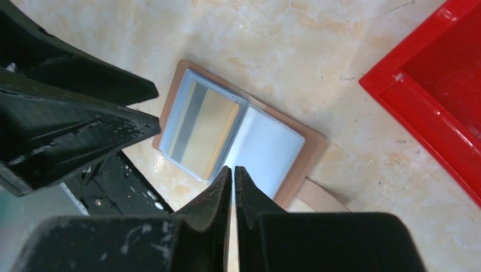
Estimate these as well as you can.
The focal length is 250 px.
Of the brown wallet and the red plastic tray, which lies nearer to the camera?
the red plastic tray

